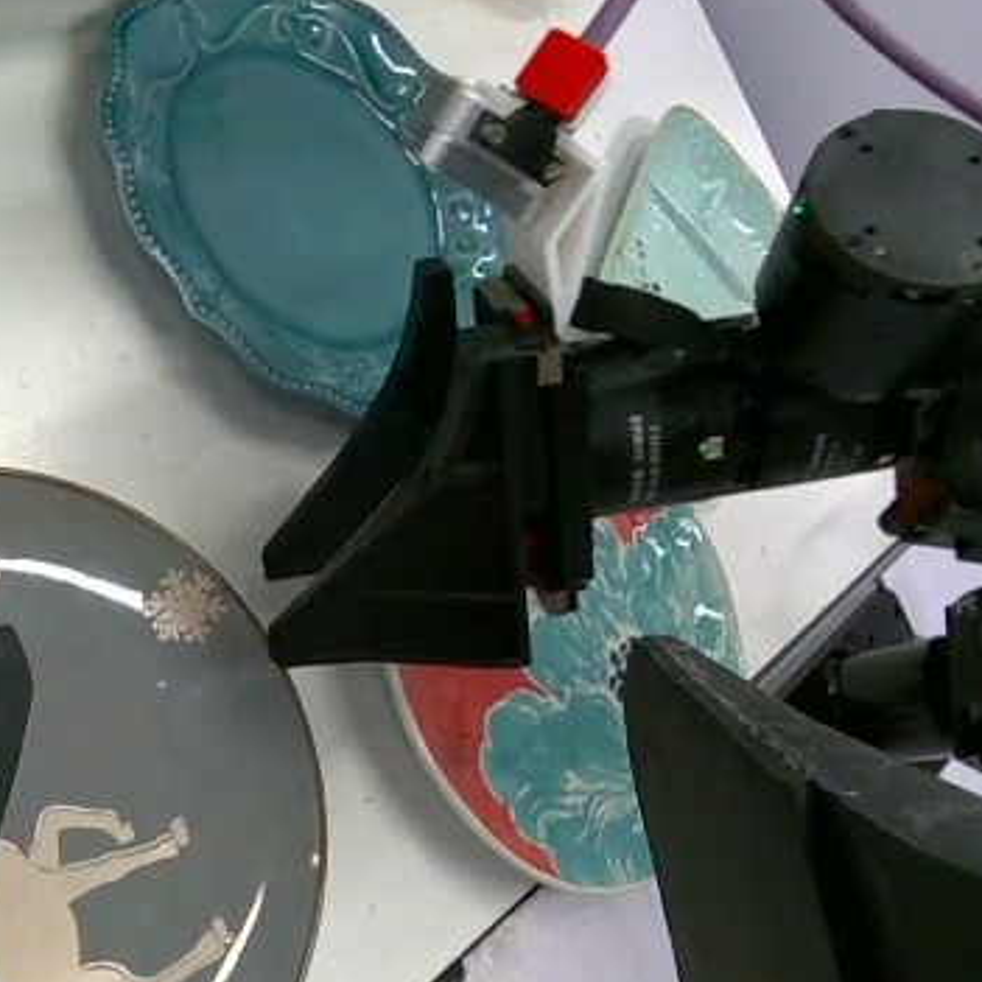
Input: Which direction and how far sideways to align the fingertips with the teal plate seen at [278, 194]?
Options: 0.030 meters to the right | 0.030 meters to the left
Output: 0.030 meters to the left
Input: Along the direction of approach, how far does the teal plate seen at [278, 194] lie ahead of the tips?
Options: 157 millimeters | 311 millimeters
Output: 311 millimeters
